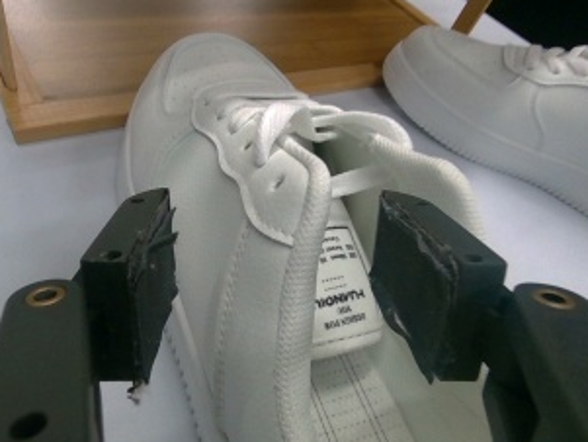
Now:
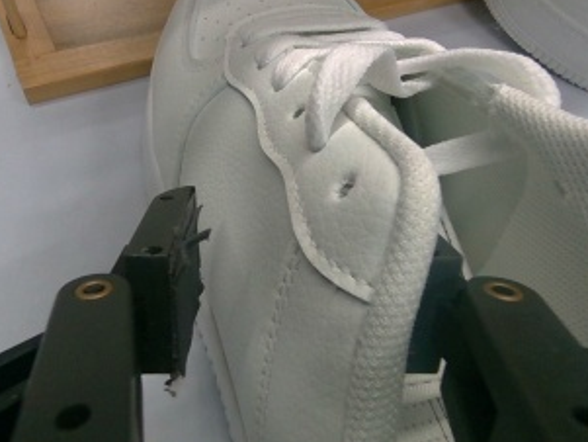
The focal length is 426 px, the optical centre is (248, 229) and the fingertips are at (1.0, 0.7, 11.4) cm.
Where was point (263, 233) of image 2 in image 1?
[224, 228]
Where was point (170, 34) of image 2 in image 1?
[146, 94]
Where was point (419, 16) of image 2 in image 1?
[339, 95]
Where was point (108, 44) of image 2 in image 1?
[88, 99]
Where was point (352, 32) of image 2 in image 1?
[285, 99]
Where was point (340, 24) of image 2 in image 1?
[276, 93]
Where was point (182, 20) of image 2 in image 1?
[156, 85]
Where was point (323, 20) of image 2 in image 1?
[264, 90]
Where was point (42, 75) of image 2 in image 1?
[29, 121]
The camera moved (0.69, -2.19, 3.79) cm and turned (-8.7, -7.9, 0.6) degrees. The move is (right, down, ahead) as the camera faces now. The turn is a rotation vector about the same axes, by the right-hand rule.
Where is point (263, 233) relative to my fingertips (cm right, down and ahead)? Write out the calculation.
In image 1: (224, 228)
Lens distortion: small
Without the rotation = (224, 228) rotated by (8.7, 7.9, -0.6) degrees = (283, 163)
Disparity in y = 163 - 233 = -70 px
Pixels from centre = 163 - 229 = -66 px
Depth = (focal length * move down - pixels from centre * move ahead) / disparity = (426 * (-2.19) - (-66) * 3.79) / (-70) = (-932.94 - (-250.14)) / (-70) = -682.8 / (-70) = 9.8 cm
Right of the camera = (x - centre x) * depth / focal length = (263 - 248) * 9.8 / 426 = 0.3 cm
Down from the camera = (y - centre y) * depth / focal length = (233 - 229) * 9.8 / 426 = 0.1 cm
From the fingertips = (right, down, depth) - fingertips = (0.3, 0.1, 9.8) - (1.0, 0.7, 11.4) = (-0.7, -0.6, -1.6) cm
Between the fingers? maybe
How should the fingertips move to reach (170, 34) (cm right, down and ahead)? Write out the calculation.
In image 1: (146, 94)
Lens distortion: small
Without the rotation = (146, 94) rotated by (8.7, 7.9, -0.6) degrees = (200, 24)
Disparity in x = 200 - 170 = 30 px
Pixels from centre = 200 - 248 = -48 px
Depth = (focal length * move right - pixels from centre * move ahead) / disparity = (426 * 0.69 - (-48) * 3.79) / 30 = (293.94 - (-181.92)) / 30 = 475.86 / 30 = 15.9 cm
Right of the camera = (x - centre x) * depth / focal length = (170 - 248) * 15.9 / 426 = -2.9 cm
Down from the camera = (y - centre y) * depth / focal length = (34 - 229) * 15.9 / 426 = -7.3 cm
From the fingertips = (right, down, depth) - fingertips = (-2.9, -7.3, 15.9) - (1.0, 0.7, 11.4) = (-3.9, -8.0, 4.5) cm
Between the fingers? no
